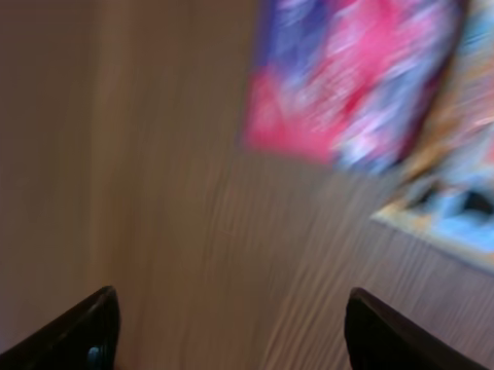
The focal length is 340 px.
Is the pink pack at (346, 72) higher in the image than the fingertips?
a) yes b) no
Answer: a)
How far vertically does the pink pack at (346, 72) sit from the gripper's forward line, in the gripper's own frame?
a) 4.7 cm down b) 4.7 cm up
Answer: b)
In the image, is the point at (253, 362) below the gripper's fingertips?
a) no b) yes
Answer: b)
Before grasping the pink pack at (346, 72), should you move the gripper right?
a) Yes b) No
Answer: a)
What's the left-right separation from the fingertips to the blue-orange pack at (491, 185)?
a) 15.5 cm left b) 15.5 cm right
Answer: b)
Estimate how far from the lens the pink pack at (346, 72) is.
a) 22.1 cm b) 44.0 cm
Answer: a)
